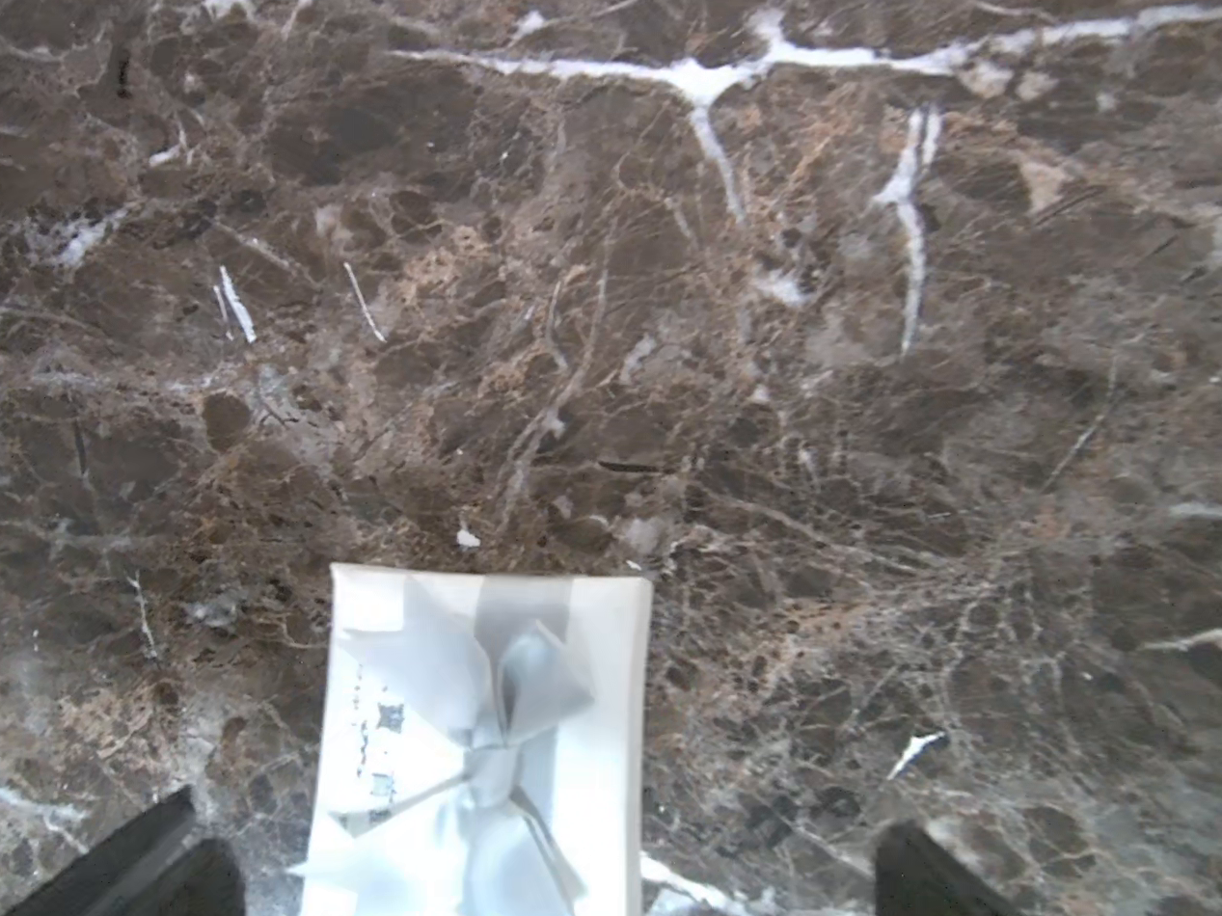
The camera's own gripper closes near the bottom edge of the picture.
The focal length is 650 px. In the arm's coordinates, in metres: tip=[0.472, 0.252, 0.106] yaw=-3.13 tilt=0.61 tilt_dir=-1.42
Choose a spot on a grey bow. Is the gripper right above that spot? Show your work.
Grey bow: pixel (483, 766)
Spot straight below the gripper: (580, 773)
Error right in the picture ≈ -0.022 m
Error up in the picture ≈ 0.001 m
Picture right, in the arm's axes = (cos(yaw), sin(yaw)) = (cos(-3.13), sin(-3.13)) = (-1.000, -0.012)
Picture up, in the arm's axes = (-sin(yaw), cos(yaw)) = (0.012, -1.000)
Move = error right · picture right + error up · picture up = -0.022 · (-1.000, -0.012) + 0.001 · (0.012, -1.000) = (0.022, -0.001) m
Goal = tip + move = (0.472, 0.252) + (0.022, -0.001) = (0.494, 0.251) m
Distance to move = √(0.022² + (-0.001)²) = 0.022 m
Lined up (within 0.02 m)? 0.022 ≥ 0.02, so no
